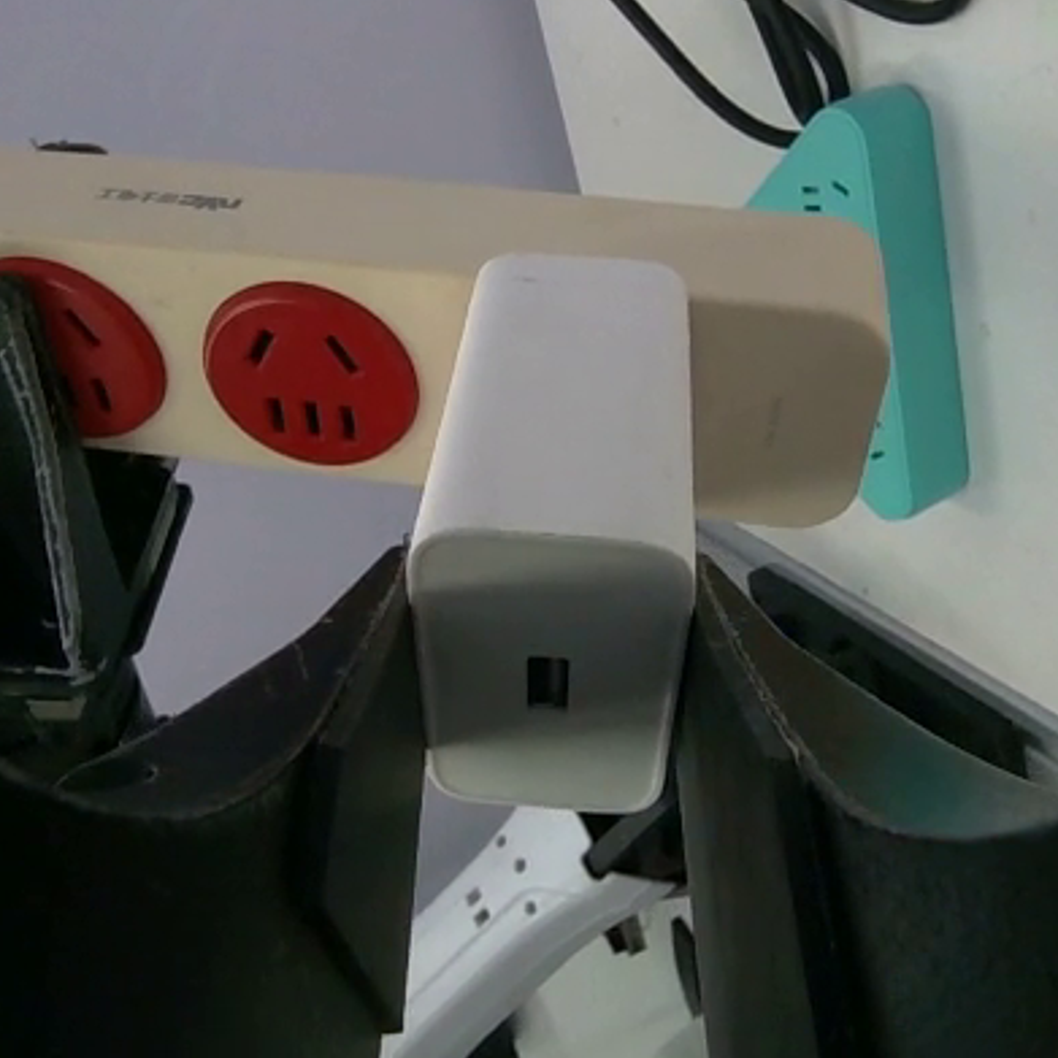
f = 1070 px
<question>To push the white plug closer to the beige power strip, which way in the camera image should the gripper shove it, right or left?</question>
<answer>left</answer>
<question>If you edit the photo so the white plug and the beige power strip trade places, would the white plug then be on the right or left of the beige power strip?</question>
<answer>left</answer>
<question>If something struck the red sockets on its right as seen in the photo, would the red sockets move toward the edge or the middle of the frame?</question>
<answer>the edge</answer>
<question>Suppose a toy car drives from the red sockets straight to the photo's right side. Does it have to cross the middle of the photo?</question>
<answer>yes</answer>
